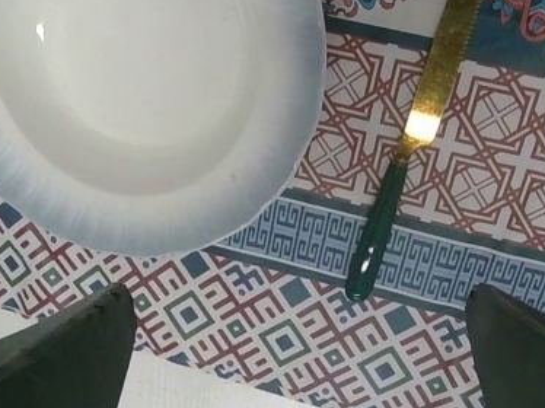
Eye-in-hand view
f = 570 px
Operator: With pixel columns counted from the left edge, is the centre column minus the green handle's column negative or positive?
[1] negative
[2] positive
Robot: 1
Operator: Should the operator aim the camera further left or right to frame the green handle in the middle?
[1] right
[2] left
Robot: 1
